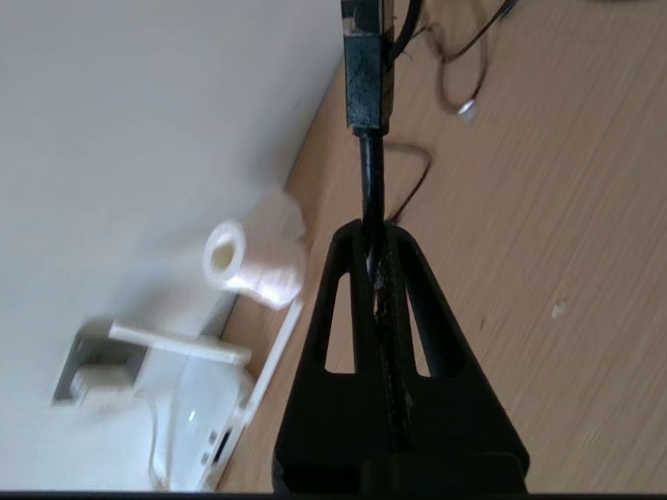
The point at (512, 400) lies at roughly 36.7 centimetres from the camera.
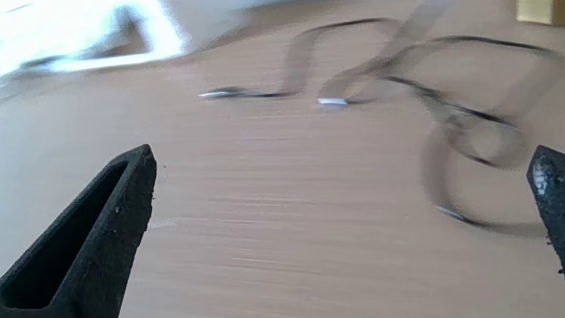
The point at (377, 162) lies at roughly 44.4 centimetres from the camera.
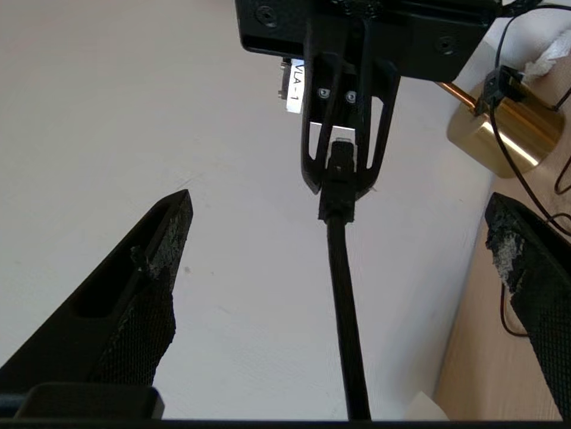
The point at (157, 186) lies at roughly 44.5 centimetres from the camera.
